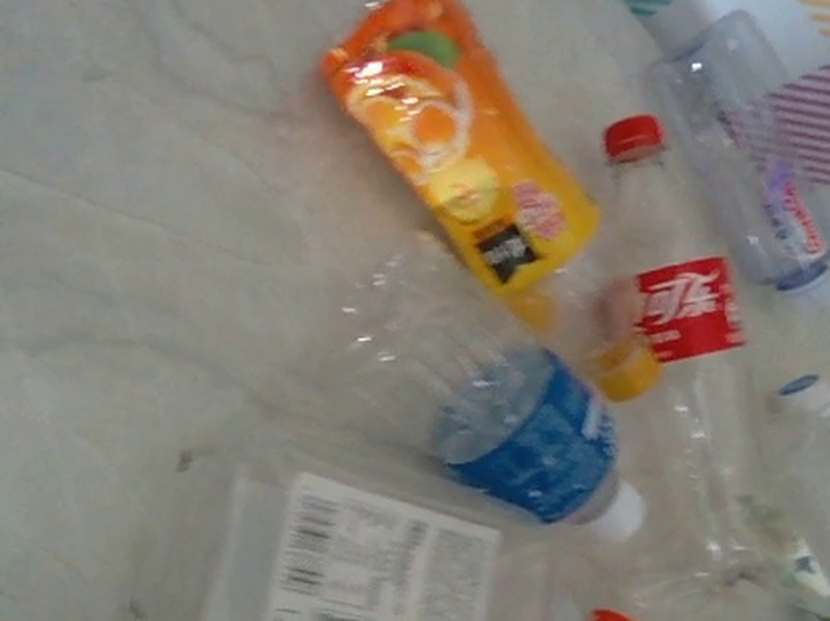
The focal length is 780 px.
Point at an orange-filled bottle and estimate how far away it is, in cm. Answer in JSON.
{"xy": [416, 76], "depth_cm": 29.9}
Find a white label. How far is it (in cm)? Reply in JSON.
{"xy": [381, 580], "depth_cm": 25.4}
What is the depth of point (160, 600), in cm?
24.5
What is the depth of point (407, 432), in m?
0.32
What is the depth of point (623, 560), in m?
0.39
